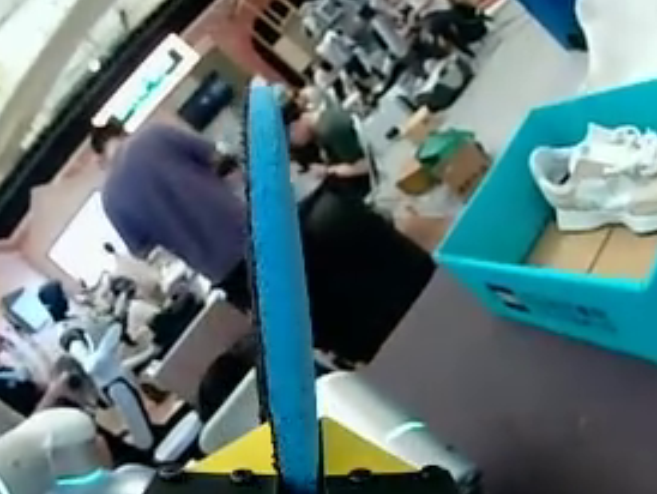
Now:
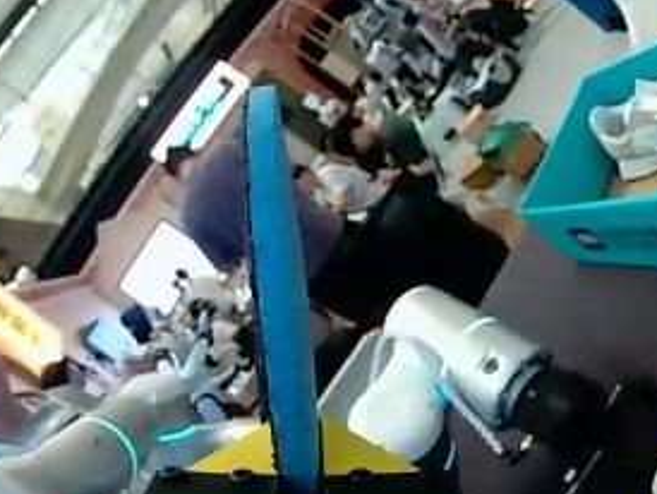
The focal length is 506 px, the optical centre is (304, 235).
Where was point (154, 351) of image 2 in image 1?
[69, 331]
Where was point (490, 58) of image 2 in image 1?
[443, 61]
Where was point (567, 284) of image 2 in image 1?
[479, 337]
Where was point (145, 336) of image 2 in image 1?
[61, 314]
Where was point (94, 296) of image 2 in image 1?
[22, 262]
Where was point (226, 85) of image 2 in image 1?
[175, 58]
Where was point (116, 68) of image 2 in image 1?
[70, 30]
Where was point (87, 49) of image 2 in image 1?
[44, 7]
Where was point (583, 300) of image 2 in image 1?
[496, 360]
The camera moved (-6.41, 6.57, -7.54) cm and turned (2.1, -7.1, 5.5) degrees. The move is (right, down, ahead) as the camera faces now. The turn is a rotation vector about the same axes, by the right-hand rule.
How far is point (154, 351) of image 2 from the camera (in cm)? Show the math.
Same point in image 1: (69, 331)
Lens distortion: too large to triangulate
Estimated depth ≈ 305.9 cm
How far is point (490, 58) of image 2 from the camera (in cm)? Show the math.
Same point in image 1: (443, 61)
Lens distortion: too large to triangulate
Estimated depth ≈ 410.3 cm
